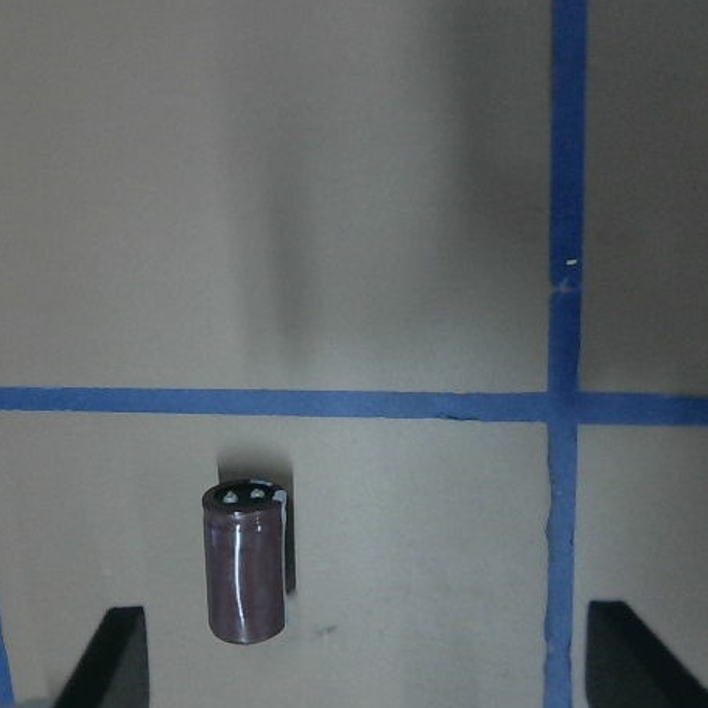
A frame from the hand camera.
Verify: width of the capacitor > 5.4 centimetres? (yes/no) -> no
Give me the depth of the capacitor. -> About 24.5 centimetres from the camera.
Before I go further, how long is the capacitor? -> Approximately 5.7 centimetres.
